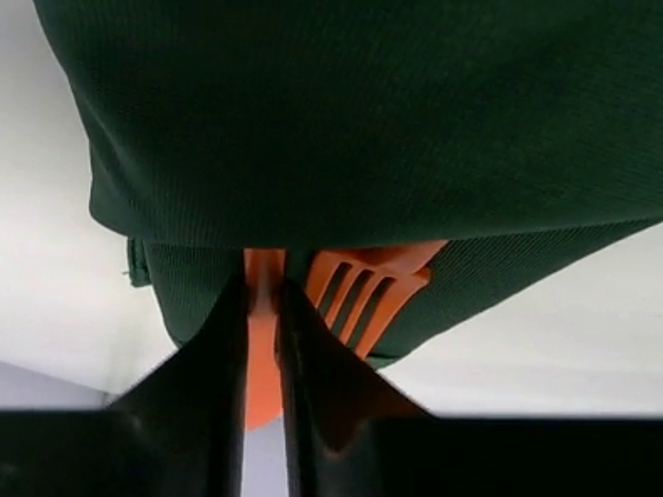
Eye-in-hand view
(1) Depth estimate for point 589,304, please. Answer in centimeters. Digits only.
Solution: 19.2
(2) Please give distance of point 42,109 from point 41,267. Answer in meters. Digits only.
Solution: 0.144
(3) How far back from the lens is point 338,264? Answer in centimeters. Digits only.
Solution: 13.4
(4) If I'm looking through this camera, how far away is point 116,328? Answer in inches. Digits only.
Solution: 14.1
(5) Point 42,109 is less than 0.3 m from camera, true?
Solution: Yes
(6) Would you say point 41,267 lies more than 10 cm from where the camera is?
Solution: Yes
